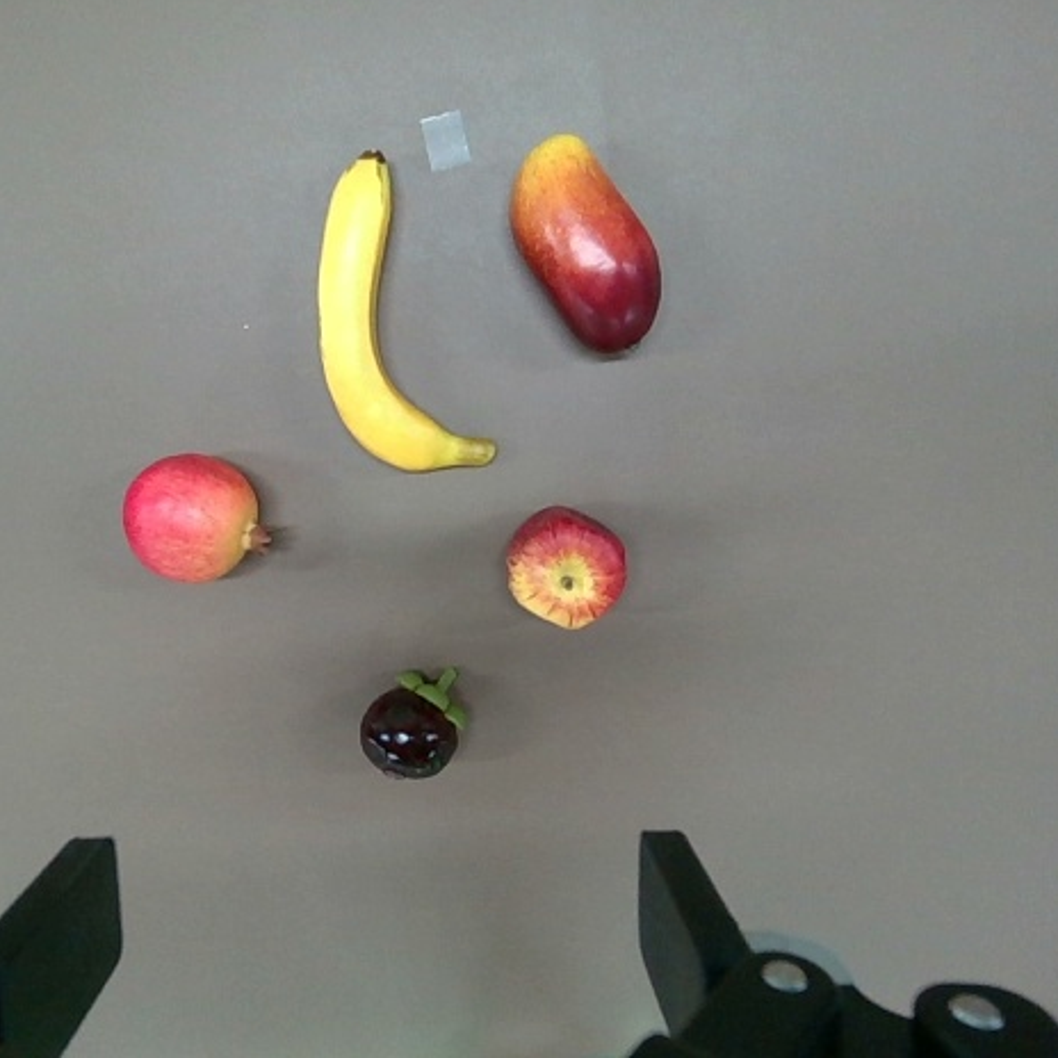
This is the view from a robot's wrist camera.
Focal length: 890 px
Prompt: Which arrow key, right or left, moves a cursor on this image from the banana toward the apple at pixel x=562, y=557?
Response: right

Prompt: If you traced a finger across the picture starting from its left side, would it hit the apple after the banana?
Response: yes

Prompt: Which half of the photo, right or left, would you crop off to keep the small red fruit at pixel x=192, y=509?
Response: right

